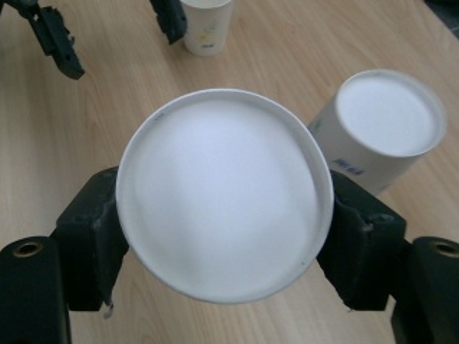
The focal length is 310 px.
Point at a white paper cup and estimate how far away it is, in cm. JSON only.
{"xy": [377, 126], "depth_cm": 17.5}
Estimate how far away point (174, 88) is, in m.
0.382
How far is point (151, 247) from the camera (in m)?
0.077
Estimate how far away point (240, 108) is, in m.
0.082
